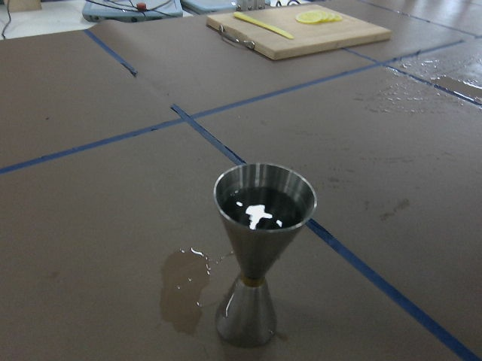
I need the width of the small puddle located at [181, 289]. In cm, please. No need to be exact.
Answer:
Looks like 3cm.
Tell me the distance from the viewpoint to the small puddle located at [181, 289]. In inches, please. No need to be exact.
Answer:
Estimated at 10in.
